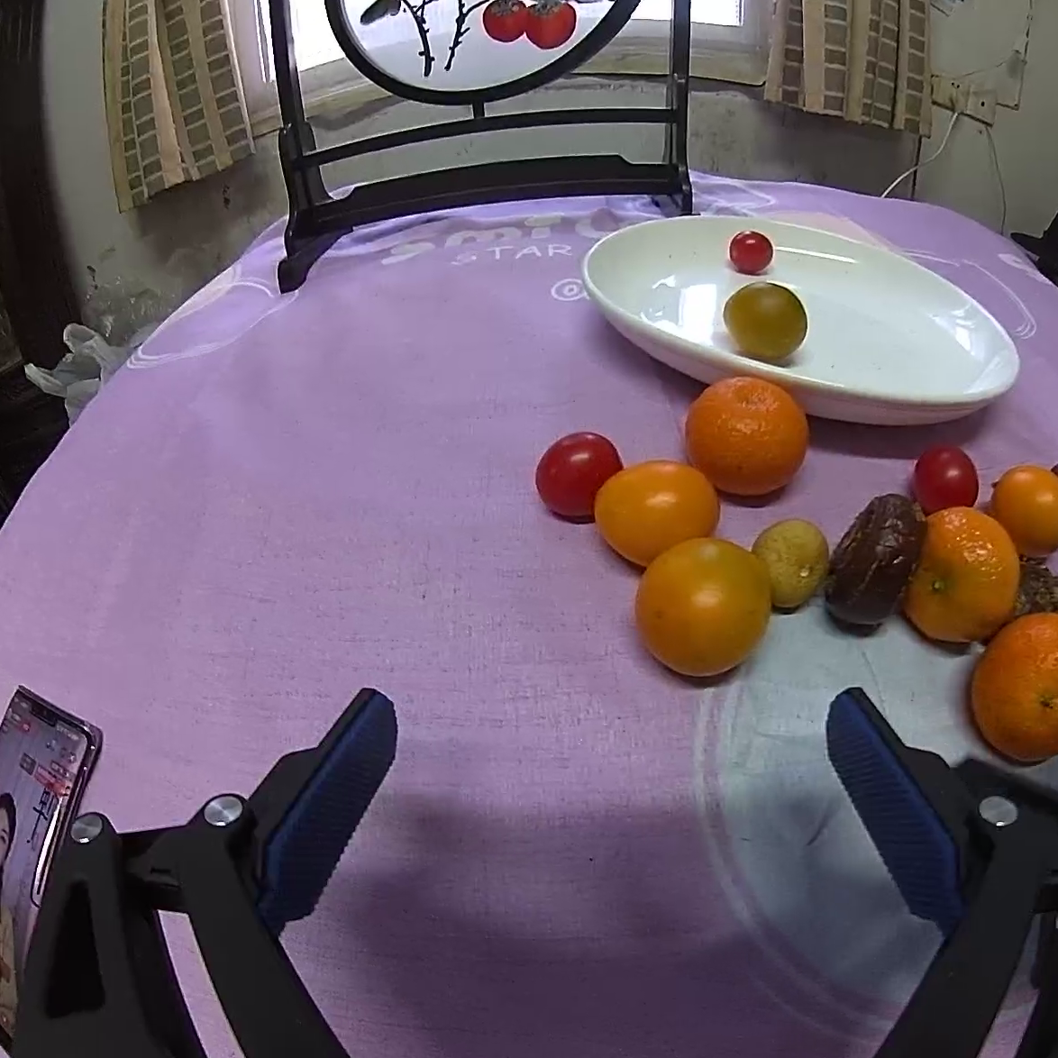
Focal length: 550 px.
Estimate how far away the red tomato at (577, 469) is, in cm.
18.5
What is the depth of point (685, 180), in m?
0.38
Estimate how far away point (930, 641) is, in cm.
16.1
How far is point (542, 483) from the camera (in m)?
0.19
